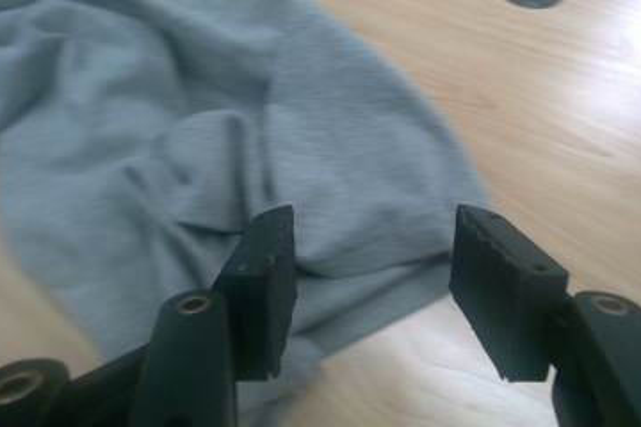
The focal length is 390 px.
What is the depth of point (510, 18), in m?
0.29
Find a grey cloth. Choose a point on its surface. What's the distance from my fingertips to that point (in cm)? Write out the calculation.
Where the fingertips would meet: at (371, 235), depth: about 11.2 cm
Grey cloth: at (170, 116), depth: about 22.1 cm
Ahead = object depth - fingertip depth = 22.1 - 11.2 = 10.9 cm
Right of the fingertips: about -10.7 cm
Down from the fingertips: about -6.2 cm
Total distance = sqrt(ahead^2 + right^2 + down^2) = sqrt(10.9^2 + (-10.7)^2 + (-6.2)^2) = 16.5 cm
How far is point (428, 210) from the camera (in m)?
0.17
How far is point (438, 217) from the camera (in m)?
0.17
